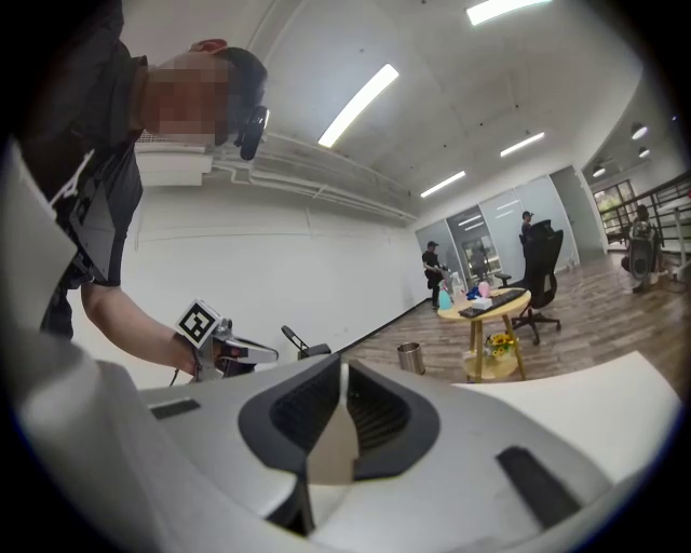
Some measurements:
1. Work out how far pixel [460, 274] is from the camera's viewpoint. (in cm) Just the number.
430.0
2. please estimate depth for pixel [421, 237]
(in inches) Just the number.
201.9
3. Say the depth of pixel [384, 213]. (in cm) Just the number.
411.5
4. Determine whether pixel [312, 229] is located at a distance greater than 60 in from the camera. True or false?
true
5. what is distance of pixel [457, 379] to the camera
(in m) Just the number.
1.114
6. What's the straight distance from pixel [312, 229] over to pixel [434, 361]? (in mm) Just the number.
2783
